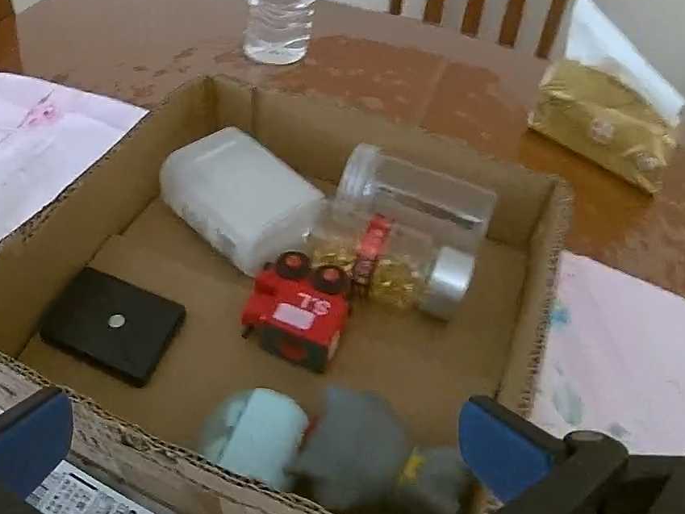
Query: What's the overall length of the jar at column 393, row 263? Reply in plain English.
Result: I'd say 8.9 cm.
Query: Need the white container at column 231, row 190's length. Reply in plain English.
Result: Around 9.3 cm, longest side.
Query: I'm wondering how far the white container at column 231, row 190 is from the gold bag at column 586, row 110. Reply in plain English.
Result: Roughly 31.5 cm.
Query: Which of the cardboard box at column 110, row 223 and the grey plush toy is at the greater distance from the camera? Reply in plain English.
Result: The cardboard box is the more distant one.
